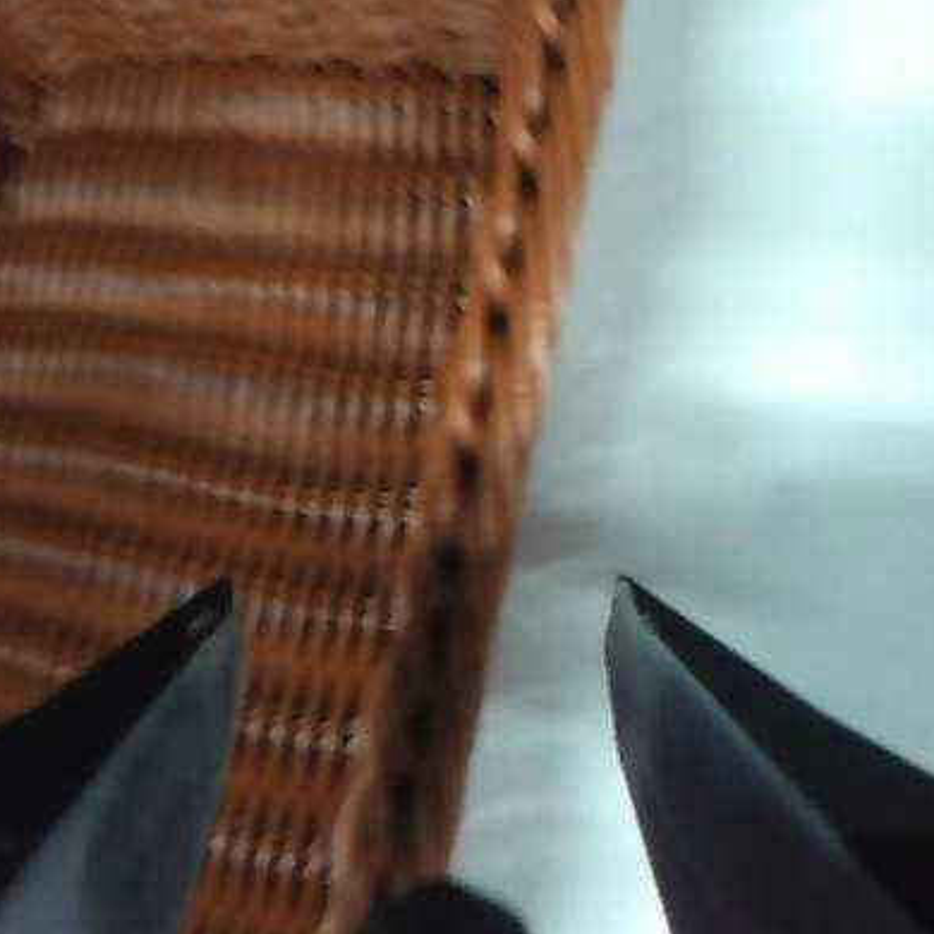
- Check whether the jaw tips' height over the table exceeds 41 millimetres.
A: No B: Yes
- B
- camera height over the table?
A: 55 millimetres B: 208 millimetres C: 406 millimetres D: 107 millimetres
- B
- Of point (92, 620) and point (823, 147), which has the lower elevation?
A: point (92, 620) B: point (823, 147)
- B
